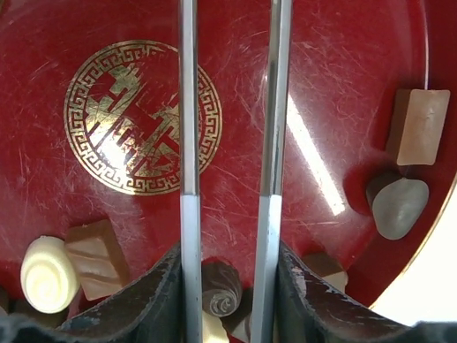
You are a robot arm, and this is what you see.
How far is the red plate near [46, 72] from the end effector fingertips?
approximately 0.105 metres

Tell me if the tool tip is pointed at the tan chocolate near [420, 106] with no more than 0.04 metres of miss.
no

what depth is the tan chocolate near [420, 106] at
approximately 0.176 metres

